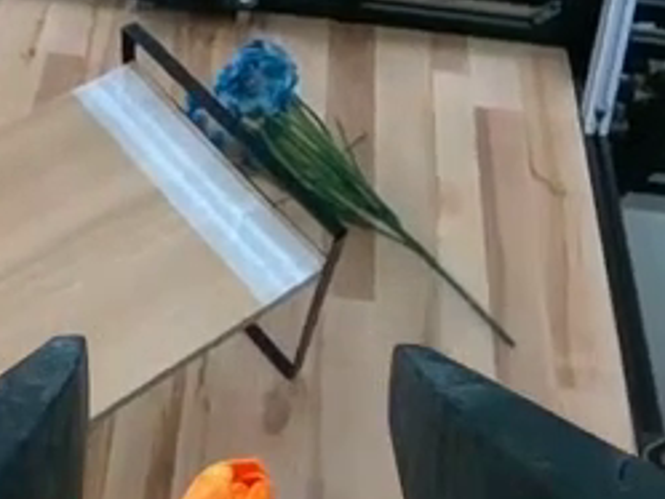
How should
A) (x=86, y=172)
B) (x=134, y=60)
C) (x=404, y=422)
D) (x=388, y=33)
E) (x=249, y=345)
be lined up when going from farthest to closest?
(x=388, y=33) > (x=249, y=345) > (x=134, y=60) > (x=86, y=172) > (x=404, y=422)

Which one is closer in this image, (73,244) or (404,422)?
(404,422)

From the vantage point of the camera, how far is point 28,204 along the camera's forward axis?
1.595ft

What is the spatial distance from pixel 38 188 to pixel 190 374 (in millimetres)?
186

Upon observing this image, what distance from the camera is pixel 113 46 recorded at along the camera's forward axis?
0.770 meters

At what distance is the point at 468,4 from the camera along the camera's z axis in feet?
2.833

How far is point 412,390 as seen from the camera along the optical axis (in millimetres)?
102

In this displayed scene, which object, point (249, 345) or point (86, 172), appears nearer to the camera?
point (86, 172)

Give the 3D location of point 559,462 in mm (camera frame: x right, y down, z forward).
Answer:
(19, 18, 79)

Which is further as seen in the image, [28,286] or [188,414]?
[188,414]

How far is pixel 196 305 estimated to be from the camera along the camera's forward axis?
47.2 cm

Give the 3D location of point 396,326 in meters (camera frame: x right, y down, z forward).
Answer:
(0.044, 0.057, 0.664)

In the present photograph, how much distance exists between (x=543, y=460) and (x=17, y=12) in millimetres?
798

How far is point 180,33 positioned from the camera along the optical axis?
31.16 inches

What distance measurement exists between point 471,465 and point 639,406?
0.621m

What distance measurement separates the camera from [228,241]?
500 millimetres

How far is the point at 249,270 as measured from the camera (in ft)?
1.612

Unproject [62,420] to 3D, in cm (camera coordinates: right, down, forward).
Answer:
(-2.7, 1.7, 8.3)

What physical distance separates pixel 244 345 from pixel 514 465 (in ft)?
1.830

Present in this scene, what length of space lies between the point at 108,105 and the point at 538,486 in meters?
0.503

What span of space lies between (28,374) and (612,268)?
691 millimetres

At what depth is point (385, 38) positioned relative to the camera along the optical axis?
83.6 centimetres

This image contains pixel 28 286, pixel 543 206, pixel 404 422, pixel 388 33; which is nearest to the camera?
pixel 404 422
